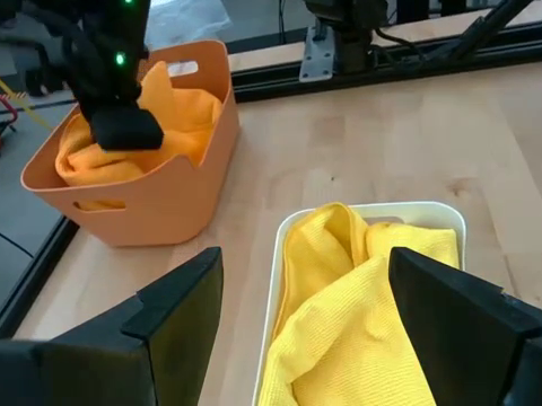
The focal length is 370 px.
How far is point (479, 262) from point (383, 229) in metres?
0.107

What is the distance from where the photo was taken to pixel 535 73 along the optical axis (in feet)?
1.516

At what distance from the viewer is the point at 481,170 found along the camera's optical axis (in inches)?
14.96

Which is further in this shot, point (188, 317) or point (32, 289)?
point (32, 289)

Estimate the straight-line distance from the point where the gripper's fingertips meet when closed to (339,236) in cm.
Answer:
17.9

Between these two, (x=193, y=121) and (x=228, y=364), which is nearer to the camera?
(x=228, y=364)

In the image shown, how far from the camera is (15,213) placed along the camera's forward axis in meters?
2.092

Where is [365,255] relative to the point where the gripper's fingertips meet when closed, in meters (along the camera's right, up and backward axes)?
(0.061, -0.020, -0.168)

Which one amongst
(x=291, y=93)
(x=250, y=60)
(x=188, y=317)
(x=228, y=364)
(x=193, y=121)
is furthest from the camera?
(x=250, y=60)

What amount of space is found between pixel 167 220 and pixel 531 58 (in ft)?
1.658

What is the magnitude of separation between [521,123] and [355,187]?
0.204 metres

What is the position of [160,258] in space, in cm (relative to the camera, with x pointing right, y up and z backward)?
(-12.4, -6.3, -41.2)

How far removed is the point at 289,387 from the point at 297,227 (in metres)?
0.122

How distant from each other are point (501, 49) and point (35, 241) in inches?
82.81

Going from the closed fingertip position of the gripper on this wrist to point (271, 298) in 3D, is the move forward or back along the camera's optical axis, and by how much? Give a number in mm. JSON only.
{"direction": "forward", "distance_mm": 145}

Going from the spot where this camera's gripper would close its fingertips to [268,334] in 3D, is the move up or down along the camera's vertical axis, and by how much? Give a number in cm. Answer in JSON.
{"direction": "down", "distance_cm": 6.4}

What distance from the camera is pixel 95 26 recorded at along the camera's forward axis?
32.8cm

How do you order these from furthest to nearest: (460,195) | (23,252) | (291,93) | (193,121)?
(23,252), (291,93), (193,121), (460,195)

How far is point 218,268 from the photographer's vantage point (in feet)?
0.316

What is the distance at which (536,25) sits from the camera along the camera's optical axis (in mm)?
498

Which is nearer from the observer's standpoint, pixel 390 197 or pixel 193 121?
pixel 390 197

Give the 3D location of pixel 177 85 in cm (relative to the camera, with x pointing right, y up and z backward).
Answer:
(-13.7, 17.4, -54.1)

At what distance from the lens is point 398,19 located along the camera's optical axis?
0.678 m

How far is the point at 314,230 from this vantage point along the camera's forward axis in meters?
0.280

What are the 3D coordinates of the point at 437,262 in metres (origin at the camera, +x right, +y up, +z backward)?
(0.042, -0.015, -0.092)

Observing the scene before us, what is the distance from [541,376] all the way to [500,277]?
0.292 metres

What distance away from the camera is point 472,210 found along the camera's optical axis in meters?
0.351
